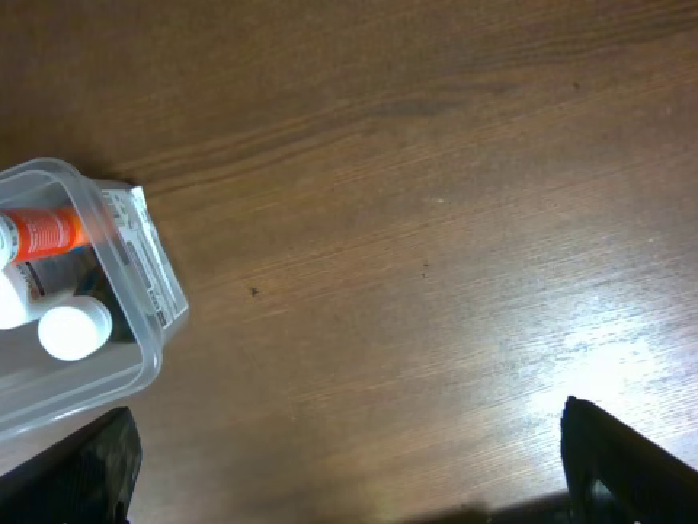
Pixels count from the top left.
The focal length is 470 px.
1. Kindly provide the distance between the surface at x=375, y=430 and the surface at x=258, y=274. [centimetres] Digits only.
15.1
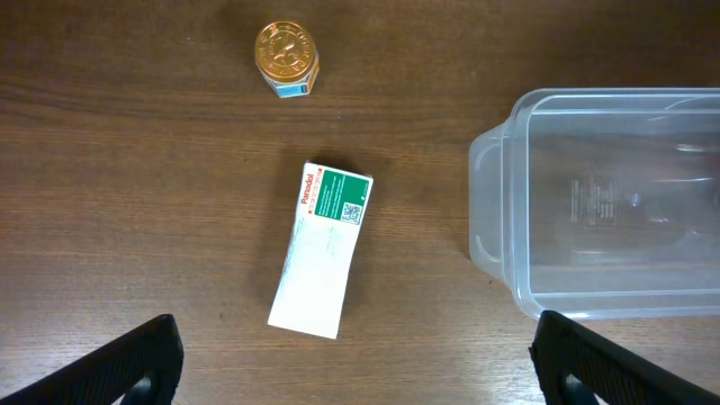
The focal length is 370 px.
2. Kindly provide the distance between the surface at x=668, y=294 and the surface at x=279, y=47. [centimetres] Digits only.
30.0
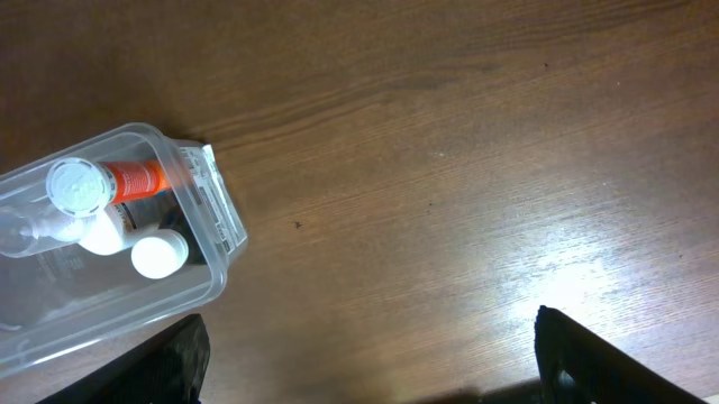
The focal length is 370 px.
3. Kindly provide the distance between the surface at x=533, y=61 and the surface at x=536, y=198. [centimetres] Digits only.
12.3
